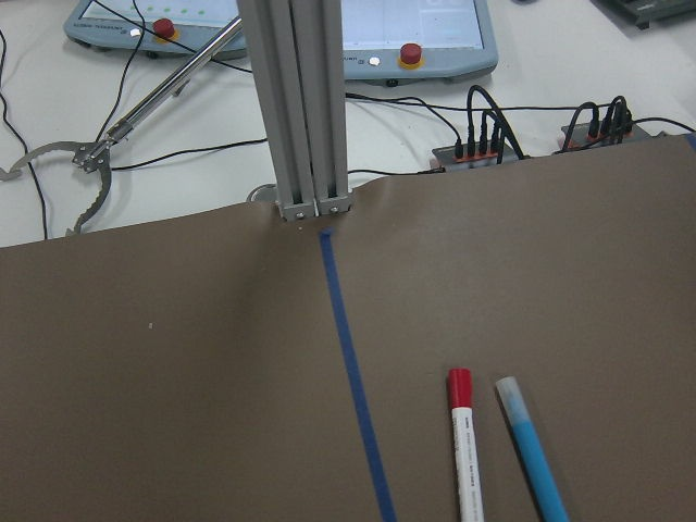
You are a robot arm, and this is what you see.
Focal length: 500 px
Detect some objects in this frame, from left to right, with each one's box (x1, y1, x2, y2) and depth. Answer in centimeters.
1. metal grabber tool: [0, 16, 243, 235]; 63.9 cm
2. aluminum profile post: [238, 0, 351, 221]; 32.7 cm
3. red and white marker: [448, 369, 484, 522]; 39.3 cm
4. blue marker: [496, 376, 569, 522]; 36.0 cm

